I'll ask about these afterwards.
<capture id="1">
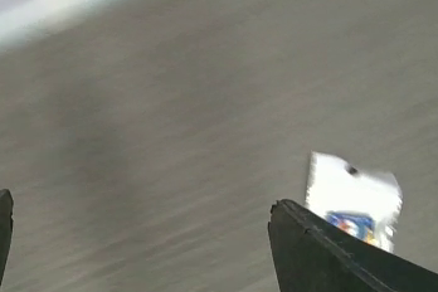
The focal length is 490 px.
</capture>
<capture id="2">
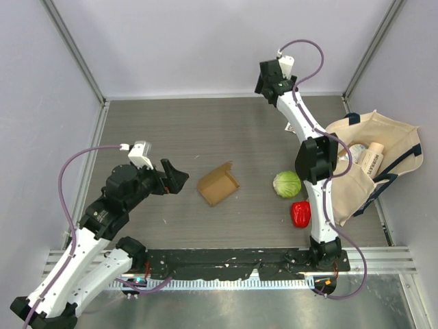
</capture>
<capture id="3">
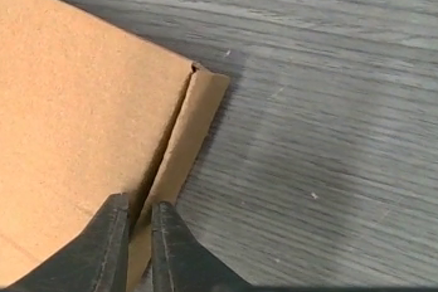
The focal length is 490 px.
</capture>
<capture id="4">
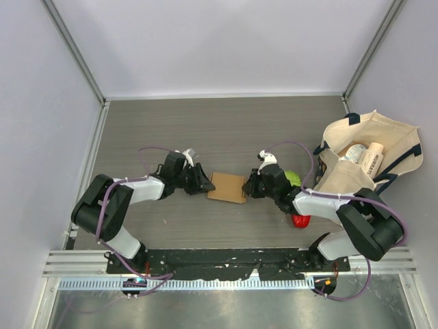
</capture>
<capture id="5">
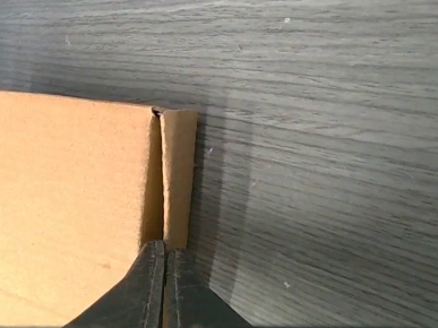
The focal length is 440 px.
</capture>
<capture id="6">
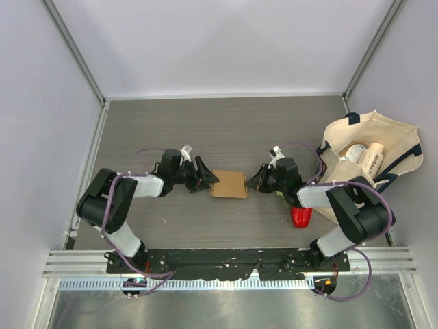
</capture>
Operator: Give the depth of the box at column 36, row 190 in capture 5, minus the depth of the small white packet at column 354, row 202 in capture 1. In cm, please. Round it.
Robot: -14 centimeters.
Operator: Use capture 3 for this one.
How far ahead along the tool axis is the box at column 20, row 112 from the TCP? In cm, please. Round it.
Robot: 3 centimeters.
